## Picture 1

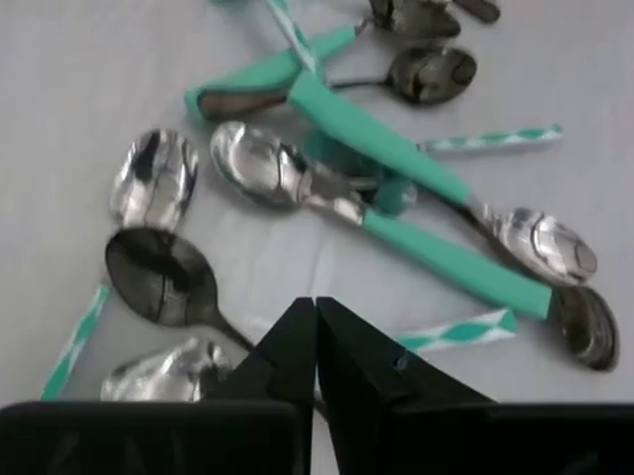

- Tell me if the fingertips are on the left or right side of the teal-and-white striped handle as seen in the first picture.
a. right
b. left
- a
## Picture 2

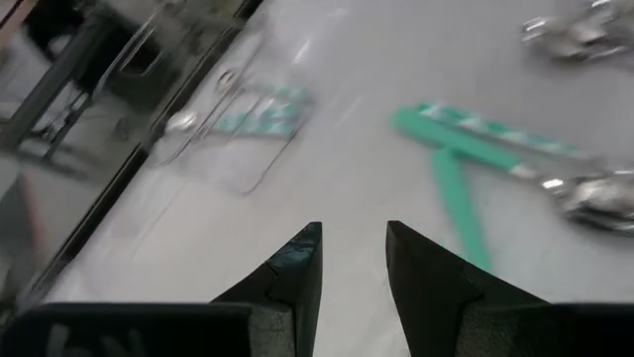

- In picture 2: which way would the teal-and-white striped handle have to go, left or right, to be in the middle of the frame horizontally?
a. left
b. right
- a
